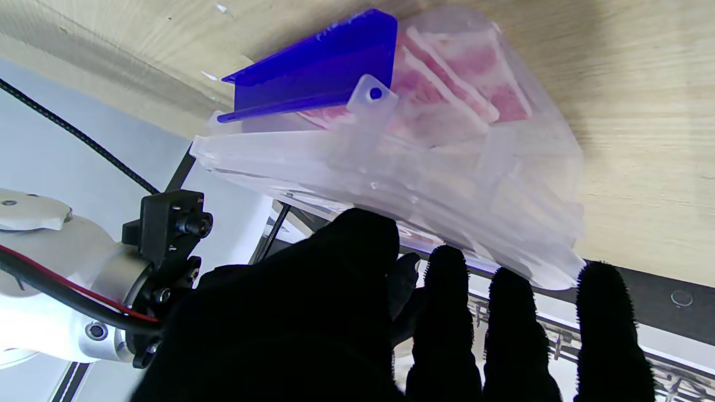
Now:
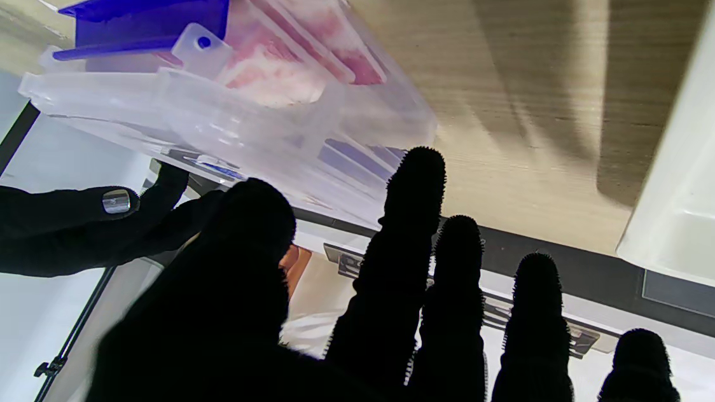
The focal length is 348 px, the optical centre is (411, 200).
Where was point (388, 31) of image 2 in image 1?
[543, 61]
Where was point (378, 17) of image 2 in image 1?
[535, 47]
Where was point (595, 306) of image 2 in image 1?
out of view
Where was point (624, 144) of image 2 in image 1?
out of view
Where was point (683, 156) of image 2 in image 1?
out of view
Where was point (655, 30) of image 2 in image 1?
out of view
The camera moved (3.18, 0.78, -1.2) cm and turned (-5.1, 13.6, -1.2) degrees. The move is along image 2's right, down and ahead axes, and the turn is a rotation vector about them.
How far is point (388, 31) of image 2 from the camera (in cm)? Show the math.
In image 1: (543, 61)
Lens distortion: small
With the camera's turn undone = (543, 61) rotated by (5.1, -13.6, 1.2) degrees = (461, 35)
Disparity in x = 461 - 388 = 73 px
Pixels from centre = 461 - 411 = 50 px
Depth = (focal length * move right - pixels from centre * move ahead) / disparity = (348 * 3.18 - 50 * (-1.2)) / 73 = (1106.64 - (-60)) / 73 = 1166.64 / 73 = 16.0 cm
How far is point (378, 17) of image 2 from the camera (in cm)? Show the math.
In image 1: (535, 47)
Lens distortion: small
With the camera's turn undone = (535, 47) rotated by (5.1, -13.6, 1.2) degrees = (454, 20)
Disparity in x = 454 - 378 = 76 px
Pixels from centre = 454 - 411 = 43 px
Depth = (focal length * move right - pixels from centre * move ahead) / disparity = (348 * 3.18 - 43 * (-1.2)) / 76 = (1106.64 - (-51.6)) / 76 = 1158.24 / 76 = 15.2 cm
